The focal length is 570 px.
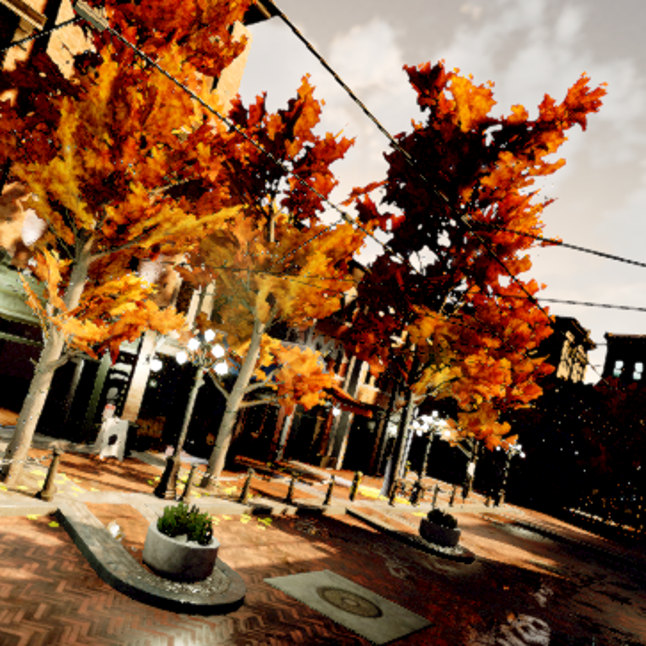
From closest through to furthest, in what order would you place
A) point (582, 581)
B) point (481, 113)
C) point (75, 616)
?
point (75, 616) < point (582, 581) < point (481, 113)

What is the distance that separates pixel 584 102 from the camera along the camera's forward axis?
22.5 m

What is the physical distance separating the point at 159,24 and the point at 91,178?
8.76 feet

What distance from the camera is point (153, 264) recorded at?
1549 centimetres

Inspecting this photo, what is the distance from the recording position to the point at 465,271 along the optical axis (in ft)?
69.1

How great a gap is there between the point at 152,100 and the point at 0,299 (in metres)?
6.33

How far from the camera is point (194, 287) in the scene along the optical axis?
52.4 feet

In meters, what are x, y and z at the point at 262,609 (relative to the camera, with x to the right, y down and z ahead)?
(-0.89, 3.98, 7.85)

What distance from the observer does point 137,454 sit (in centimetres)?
1564

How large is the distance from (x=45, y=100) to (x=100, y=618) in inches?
367

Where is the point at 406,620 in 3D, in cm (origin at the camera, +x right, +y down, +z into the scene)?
(123, 471, 934)

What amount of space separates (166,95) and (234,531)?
831 cm

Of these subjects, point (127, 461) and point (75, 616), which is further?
point (127, 461)

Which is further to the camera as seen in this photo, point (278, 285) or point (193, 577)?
point (278, 285)

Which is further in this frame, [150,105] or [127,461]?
[127,461]

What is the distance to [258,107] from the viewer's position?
47.3 feet

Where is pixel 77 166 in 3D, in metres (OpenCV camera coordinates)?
(-4.05, -2.57, 8.79)

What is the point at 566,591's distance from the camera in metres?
15.7

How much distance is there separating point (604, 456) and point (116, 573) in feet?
144

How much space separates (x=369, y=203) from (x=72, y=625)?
75.8 ft

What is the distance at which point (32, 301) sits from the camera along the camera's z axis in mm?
10576

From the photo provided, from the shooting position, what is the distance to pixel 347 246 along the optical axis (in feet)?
46.1

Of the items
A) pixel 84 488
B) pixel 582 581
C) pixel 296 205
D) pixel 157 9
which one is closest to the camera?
pixel 157 9
